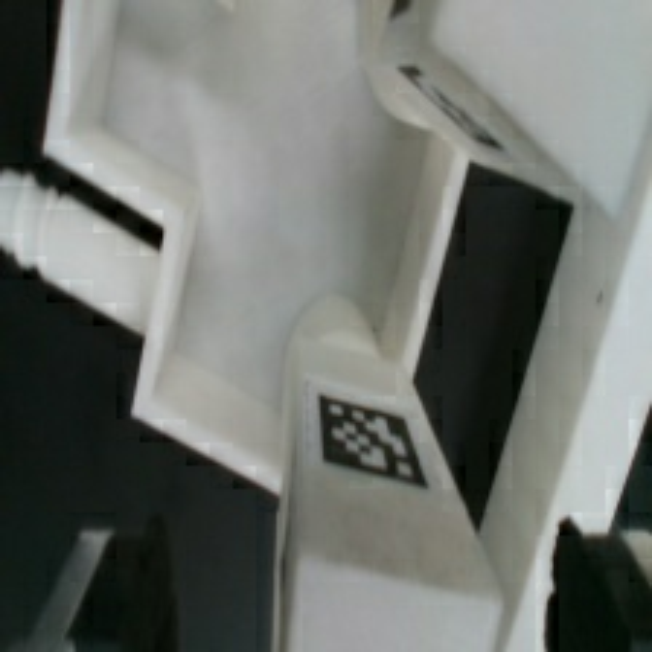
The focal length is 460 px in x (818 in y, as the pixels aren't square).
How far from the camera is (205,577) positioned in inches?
6.52

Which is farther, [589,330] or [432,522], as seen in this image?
[589,330]

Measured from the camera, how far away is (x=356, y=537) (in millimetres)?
70

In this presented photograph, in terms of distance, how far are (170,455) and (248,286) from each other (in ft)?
0.144

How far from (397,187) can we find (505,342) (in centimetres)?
5.0

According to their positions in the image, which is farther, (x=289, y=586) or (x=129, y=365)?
(x=129, y=365)

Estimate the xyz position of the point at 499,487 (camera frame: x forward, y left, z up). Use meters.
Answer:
(0.164, -0.060, -0.034)

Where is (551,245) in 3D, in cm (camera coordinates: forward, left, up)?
(15.6, -7.5, 1.4)

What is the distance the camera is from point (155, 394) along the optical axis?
12.7cm

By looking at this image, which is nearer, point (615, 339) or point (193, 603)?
point (615, 339)

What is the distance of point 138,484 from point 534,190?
145 mm

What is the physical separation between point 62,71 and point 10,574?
0.108 m

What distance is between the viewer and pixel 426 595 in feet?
0.223

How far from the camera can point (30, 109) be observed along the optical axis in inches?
5.41

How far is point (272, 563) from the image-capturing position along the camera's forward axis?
0.167 metres

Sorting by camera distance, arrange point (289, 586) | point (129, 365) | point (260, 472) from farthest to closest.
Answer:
point (129, 365) > point (260, 472) > point (289, 586)

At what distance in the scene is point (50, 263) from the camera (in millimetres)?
126

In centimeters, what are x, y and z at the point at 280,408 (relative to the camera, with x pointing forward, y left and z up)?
(15.5, 1.7, -1.7)

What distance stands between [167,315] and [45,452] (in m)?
0.062

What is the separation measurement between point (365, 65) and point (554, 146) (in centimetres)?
7.9

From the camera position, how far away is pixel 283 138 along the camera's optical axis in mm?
142

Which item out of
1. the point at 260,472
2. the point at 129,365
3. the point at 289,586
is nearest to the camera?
the point at 289,586

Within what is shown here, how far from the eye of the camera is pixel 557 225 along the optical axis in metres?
0.155
